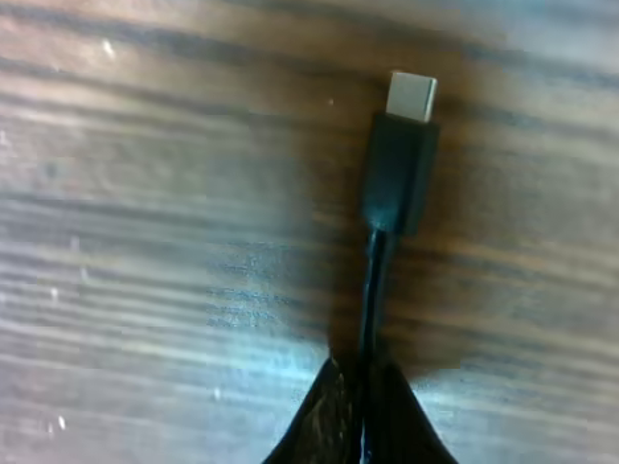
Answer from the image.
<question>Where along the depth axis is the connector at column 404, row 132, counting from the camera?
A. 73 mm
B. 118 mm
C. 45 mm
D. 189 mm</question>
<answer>A.</answer>
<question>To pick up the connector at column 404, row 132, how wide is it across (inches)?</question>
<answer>0.5 in</answer>
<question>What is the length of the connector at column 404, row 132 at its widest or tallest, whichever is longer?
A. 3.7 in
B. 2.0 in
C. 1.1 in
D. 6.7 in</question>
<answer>C.</answer>
